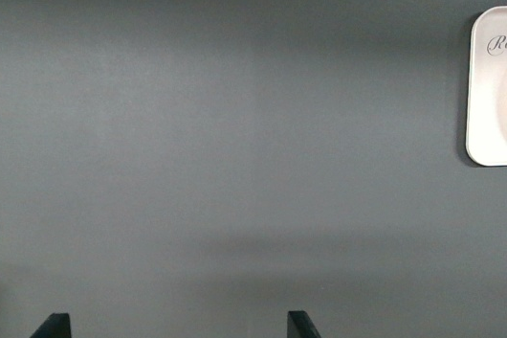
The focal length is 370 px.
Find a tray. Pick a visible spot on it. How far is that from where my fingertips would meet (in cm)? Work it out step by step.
Where the fingertips would meet: pixel (180, 335), depth ≈ 16.4 cm
Tray: pixel (488, 86), depth ≈ 52.9 cm
Ahead = object depth - fingertip depth = 52.9 - 16.4 = 36.5 cm
Right of the fingertips ≈ 42.0 cm
Down from the fingertips ≈ -21.9 cm
Straight-line distance = √(ahead² + right² + down²) = √(36.5² + 42.0² + (-21.9)²) = 59.8 cm
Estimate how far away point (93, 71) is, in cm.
51.1
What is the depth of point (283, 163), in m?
0.534
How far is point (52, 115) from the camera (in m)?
0.515
